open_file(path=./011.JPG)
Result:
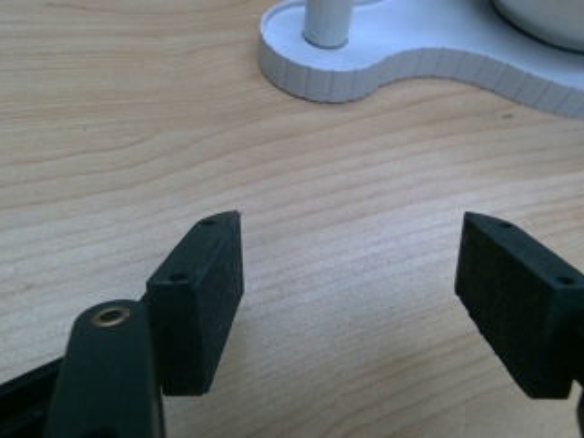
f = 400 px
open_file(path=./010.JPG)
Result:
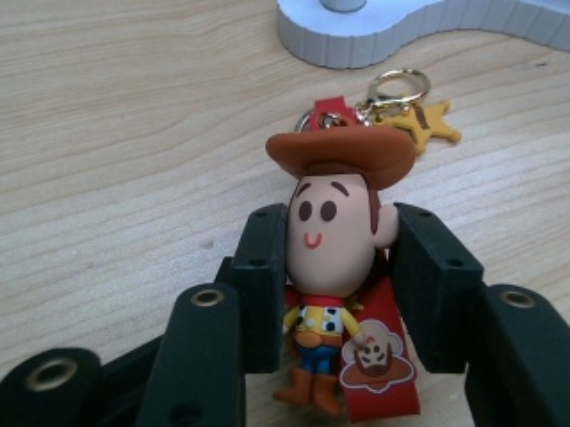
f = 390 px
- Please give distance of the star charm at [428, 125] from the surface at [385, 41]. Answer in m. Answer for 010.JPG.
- 0.063 m
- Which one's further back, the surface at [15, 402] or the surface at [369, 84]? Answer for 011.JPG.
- the surface at [369, 84]
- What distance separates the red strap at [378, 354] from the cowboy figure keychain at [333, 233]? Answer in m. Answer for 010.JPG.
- 0.031 m
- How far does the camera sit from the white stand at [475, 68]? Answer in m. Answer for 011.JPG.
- 0.258 m
